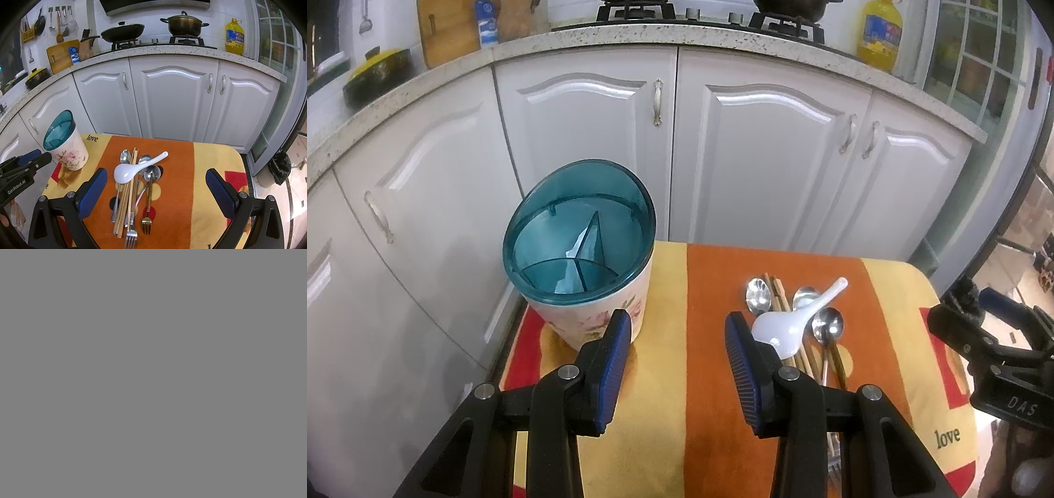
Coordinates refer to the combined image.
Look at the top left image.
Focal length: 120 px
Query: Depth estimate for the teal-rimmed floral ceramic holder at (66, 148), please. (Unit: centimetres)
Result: 22.9 centimetres.
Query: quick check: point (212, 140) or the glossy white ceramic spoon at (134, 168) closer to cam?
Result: The glossy white ceramic spoon at (134, 168).
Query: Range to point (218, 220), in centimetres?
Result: 17.5 centimetres.
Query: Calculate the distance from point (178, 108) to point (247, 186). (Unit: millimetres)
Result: 540 millimetres.
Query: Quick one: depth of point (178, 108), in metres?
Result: 0.660 metres.
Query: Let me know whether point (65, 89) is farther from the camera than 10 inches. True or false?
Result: True.
